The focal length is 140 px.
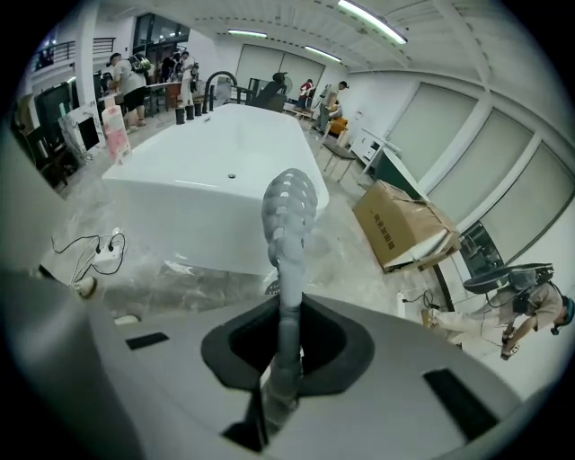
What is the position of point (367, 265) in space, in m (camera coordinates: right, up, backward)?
(0.651, -0.317, -1.042)

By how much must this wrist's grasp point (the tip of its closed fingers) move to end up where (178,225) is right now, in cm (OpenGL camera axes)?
(-35.5, 6.3, -26.2)

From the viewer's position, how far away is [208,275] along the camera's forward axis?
2.163 feet

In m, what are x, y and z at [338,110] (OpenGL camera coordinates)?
(1.490, 3.631, -3.306)

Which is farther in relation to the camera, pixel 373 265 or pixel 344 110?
pixel 344 110

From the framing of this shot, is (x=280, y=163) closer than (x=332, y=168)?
Yes

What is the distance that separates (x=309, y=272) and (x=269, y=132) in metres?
0.881

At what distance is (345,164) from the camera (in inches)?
95.04

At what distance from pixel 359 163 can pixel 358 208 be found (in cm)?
213.7

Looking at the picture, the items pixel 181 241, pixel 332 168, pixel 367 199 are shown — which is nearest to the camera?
pixel 181 241

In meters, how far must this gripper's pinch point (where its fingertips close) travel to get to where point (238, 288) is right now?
0.684

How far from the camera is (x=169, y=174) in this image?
0.890 ft

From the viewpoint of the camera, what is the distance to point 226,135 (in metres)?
0.505

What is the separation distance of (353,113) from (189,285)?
539.8cm

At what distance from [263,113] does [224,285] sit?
1377 mm

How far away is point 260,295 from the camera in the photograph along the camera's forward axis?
68.7 centimetres

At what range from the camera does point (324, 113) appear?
10.558 ft

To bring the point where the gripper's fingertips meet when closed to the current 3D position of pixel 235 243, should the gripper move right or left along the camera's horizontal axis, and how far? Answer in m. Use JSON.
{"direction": "left", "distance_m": 0.188}

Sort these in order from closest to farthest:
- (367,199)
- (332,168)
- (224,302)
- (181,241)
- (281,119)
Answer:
(181,241) → (224,302) → (281,119) → (367,199) → (332,168)

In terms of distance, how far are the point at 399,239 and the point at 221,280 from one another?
125.3cm

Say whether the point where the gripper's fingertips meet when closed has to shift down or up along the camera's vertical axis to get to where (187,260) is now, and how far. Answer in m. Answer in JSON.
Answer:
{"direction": "down", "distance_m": 0.112}

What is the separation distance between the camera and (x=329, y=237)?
3.625ft

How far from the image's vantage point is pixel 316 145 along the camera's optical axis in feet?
8.603

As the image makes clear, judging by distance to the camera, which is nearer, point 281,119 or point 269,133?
point 269,133

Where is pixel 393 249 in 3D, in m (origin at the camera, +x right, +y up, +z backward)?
(0.837, -0.171, -0.935)

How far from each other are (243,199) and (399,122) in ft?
13.124

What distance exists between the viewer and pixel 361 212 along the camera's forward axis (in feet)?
4.408
